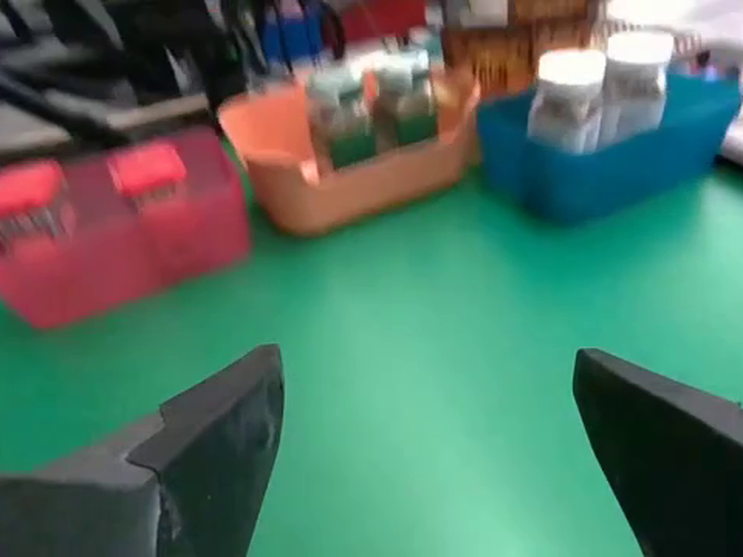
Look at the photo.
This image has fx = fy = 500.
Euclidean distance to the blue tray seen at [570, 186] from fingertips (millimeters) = 293
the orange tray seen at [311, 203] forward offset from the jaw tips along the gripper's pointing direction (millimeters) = 285
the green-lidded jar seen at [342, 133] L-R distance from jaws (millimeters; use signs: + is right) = -43
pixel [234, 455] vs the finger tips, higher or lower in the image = lower
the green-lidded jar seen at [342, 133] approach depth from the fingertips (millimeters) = 299
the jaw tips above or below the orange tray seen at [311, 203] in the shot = below
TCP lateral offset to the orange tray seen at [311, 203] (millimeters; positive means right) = -67
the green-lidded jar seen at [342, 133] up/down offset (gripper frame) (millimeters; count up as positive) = 27
